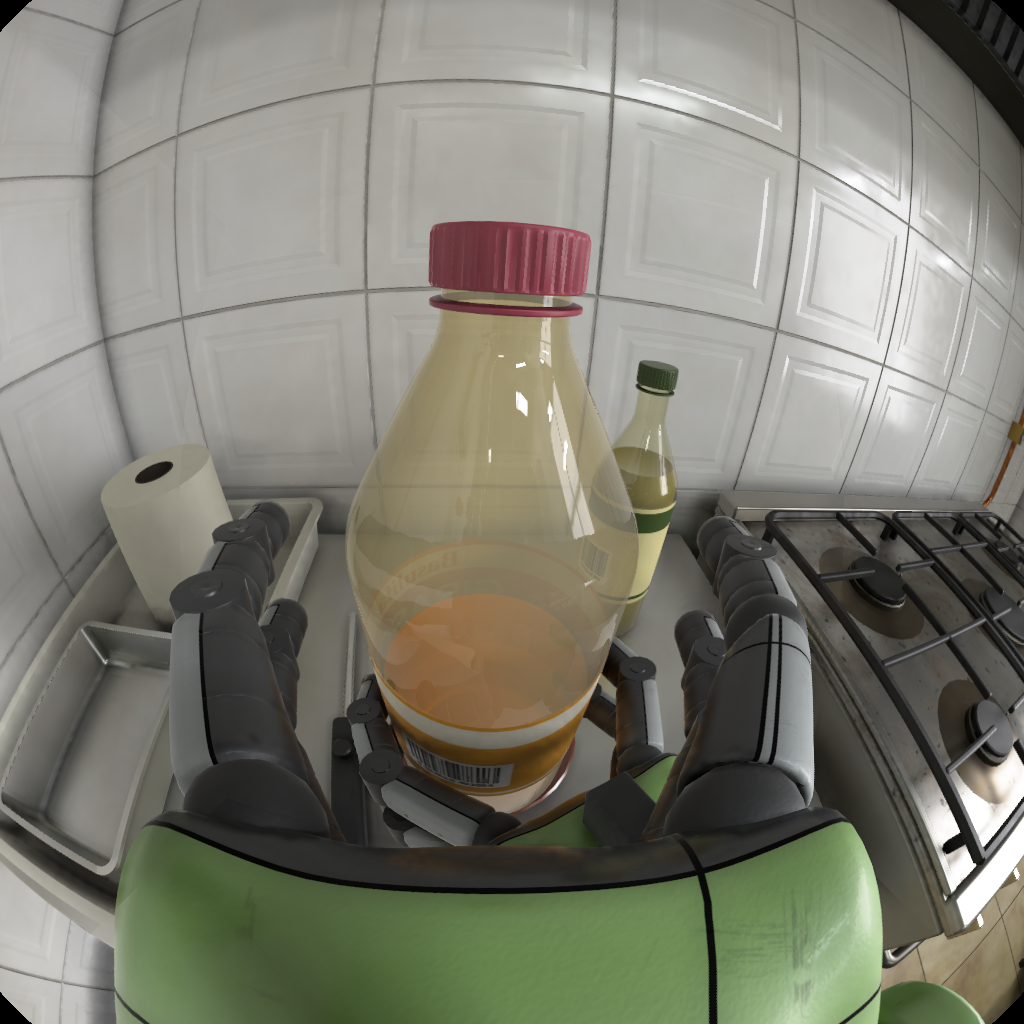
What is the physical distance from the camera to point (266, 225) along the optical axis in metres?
0.33

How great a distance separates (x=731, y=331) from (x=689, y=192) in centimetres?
17.4

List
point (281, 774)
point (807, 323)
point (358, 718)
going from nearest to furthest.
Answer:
point (281, 774) < point (358, 718) < point (807, 323)

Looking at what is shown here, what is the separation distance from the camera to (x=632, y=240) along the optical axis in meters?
0.37

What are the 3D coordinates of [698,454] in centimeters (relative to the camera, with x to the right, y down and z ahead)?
(24.8, -7.6, 52.2)

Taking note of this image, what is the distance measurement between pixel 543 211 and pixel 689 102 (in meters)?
0.23

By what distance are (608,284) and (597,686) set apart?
0.39 m

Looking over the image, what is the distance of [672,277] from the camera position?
0.40m

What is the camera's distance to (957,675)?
0.837 ft

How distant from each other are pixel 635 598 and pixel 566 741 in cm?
24.1

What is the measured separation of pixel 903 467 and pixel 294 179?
1.04 metres

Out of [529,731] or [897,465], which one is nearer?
[529,731]

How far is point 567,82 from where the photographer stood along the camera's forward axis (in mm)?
268

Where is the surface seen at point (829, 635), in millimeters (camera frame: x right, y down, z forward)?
(317, 123, 327)

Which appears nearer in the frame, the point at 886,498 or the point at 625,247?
the point at 625,247

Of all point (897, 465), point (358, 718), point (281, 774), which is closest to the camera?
point (281, 774)

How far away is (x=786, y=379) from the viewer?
0.47 meters

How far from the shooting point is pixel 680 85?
26.3 centimetres

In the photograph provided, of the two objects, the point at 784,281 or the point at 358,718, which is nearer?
the point at 358,718

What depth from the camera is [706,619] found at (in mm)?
136

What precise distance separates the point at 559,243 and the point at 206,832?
0.11m

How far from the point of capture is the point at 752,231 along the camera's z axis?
360mm

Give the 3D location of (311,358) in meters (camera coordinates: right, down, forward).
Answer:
(-0.225, -0.172, 0.417)
